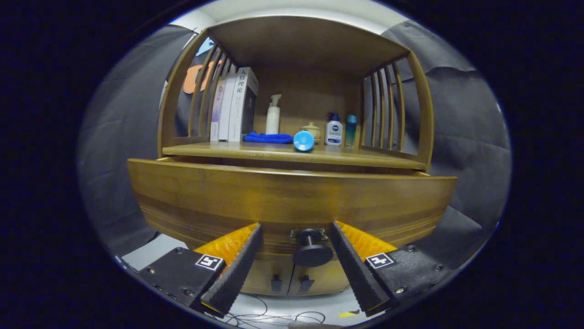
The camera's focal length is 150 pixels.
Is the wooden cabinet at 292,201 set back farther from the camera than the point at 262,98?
no
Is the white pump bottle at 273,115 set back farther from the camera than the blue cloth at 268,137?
yes
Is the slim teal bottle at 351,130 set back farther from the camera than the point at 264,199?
yes
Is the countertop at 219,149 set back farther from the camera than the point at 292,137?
no
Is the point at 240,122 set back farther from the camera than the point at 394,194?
yes
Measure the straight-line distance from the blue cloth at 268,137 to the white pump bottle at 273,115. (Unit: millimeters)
about 128 mm
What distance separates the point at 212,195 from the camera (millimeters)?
about 134 mm
